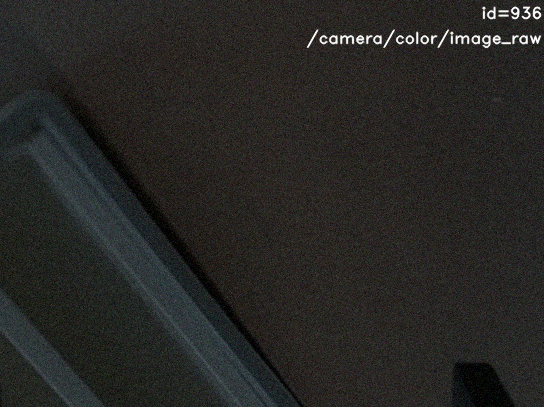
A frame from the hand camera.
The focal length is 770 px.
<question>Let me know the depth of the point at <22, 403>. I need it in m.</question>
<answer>about 0.412 m</answer>
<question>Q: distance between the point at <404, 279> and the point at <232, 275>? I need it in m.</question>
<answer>about 0.110 m</answer>
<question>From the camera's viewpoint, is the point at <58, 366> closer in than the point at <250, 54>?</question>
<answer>no</answer>
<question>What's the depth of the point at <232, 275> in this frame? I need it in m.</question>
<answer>about 0.411 m</answer>
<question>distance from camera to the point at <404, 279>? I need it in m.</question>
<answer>about 0.333 m</answer>
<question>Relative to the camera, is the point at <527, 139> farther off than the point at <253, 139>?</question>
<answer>no</answer>
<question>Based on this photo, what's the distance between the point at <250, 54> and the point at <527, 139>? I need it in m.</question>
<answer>about 0.109 m</answer>
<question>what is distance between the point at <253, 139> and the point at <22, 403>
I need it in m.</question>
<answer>about 0.198 m</answer>
